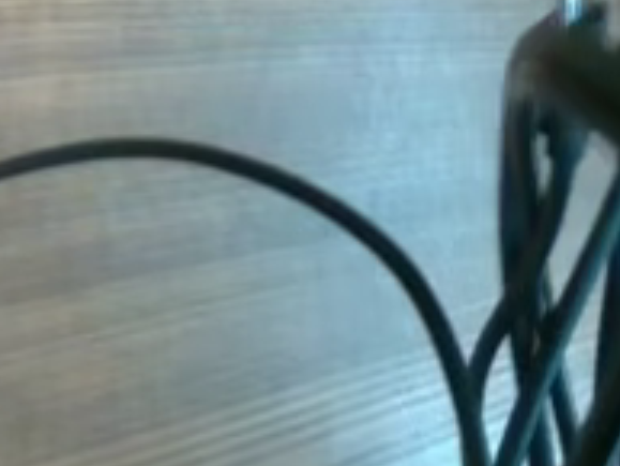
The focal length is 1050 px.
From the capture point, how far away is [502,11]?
386 mm

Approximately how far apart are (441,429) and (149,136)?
15.7cm

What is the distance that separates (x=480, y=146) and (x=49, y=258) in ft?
0.53

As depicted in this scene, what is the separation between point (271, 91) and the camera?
1.112 ft

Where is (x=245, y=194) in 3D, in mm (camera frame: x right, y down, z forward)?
(-19, -12, 338)

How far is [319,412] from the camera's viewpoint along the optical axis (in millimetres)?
362

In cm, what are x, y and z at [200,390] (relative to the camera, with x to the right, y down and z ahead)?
(-3.2, 4.9, 33.8)

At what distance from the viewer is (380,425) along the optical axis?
14.80 inches

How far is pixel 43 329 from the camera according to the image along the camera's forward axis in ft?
1.02

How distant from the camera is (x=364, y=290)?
366mm

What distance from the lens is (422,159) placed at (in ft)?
1.23

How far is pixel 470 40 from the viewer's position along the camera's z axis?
0.38m

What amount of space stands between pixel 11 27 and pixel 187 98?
0.05 metres

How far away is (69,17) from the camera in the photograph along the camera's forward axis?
30.3 cm

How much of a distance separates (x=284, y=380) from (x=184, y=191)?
73 mm

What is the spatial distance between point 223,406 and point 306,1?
0.13 metres

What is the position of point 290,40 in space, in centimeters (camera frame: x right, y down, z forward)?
(-0.5, -6.2, 34.0)
